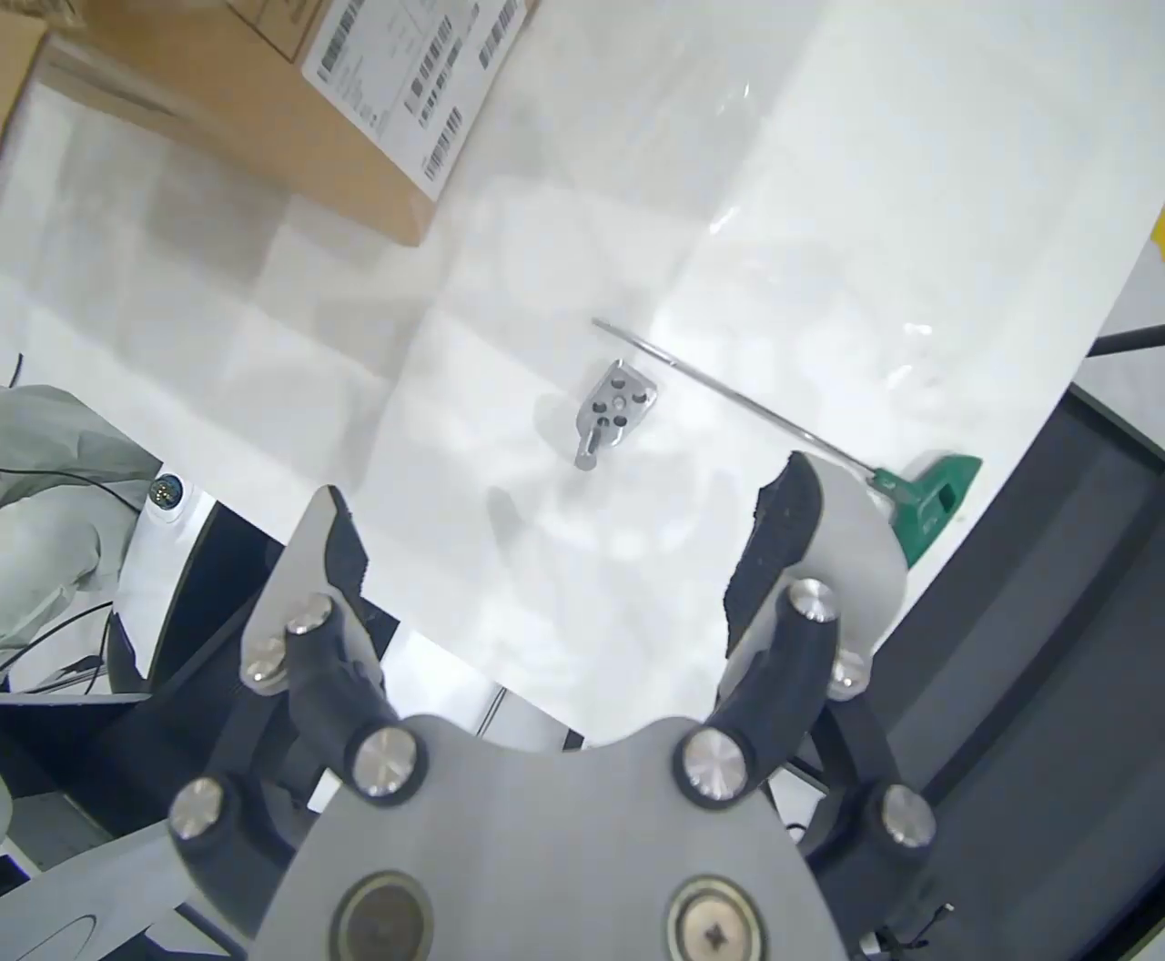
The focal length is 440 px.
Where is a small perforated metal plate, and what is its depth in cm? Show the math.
Pixel: (613, 410)
Opposite edges: (575, 458), (640, 374)
Span in pixels = sqrt((640 - 575)**2 + (458 - 374)**2) = 106 px
Physical span ~ 5.0 cm
Depth = focal length * physical span / span in pixels = 440 * 5.0 / 106 = 20.8 cm
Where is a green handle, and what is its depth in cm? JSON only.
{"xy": [936, 492], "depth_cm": 18.3}
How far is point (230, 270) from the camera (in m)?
0.250
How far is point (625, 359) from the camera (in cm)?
21.7
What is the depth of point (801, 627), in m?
0.073
